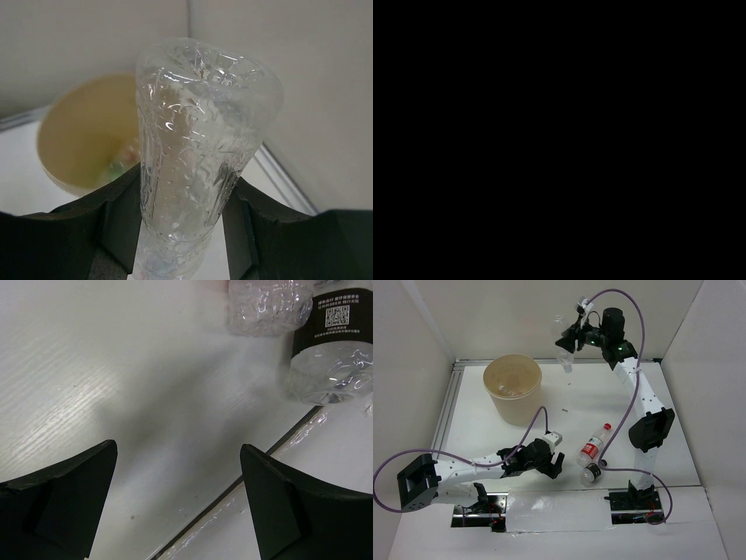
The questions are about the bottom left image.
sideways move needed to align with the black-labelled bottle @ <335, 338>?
Right 114 millimeters.
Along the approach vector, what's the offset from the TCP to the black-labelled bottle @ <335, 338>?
About 71 millimeters.
